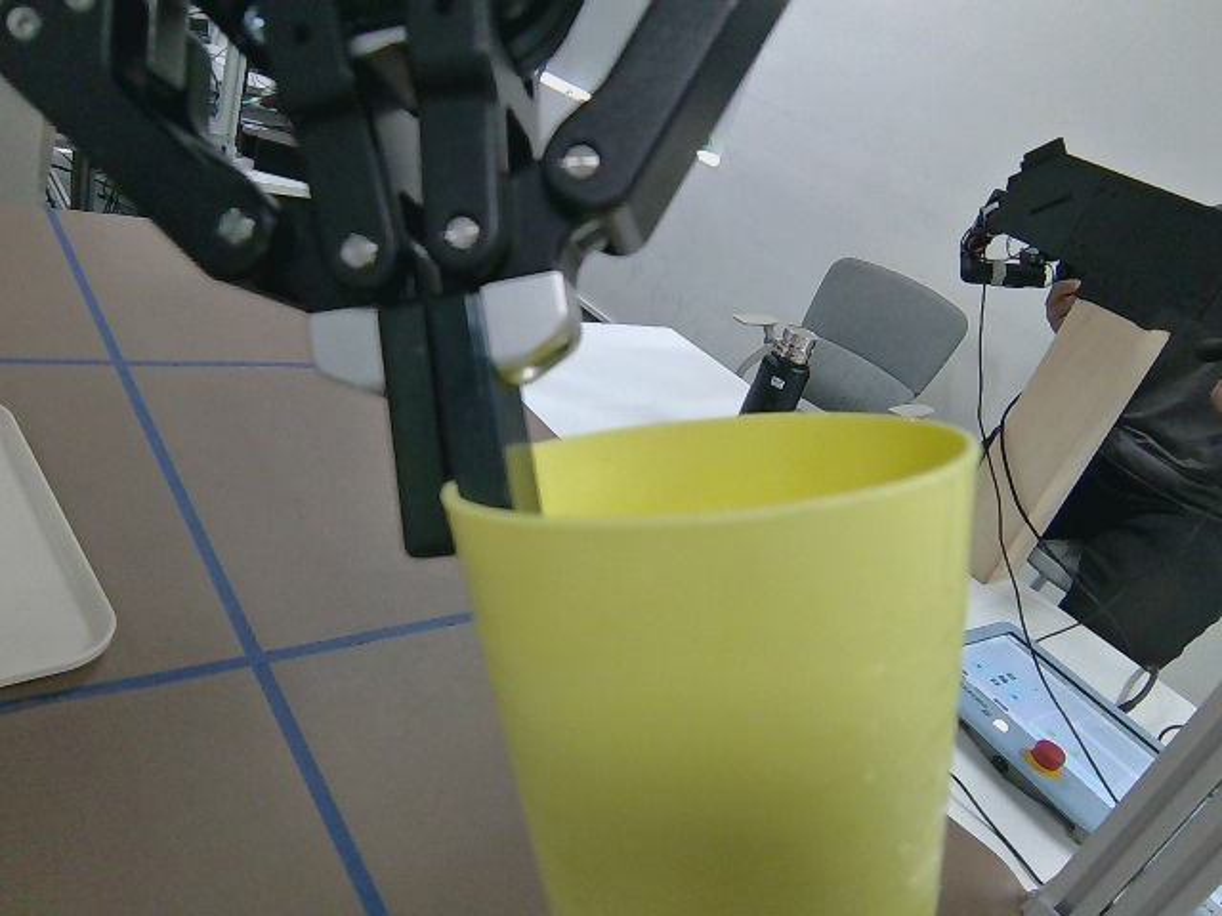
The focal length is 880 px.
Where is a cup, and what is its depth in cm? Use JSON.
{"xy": [718, 624], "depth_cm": 12.9}
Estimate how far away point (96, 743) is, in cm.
47.5
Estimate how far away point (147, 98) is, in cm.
18.4
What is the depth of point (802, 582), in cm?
12.7
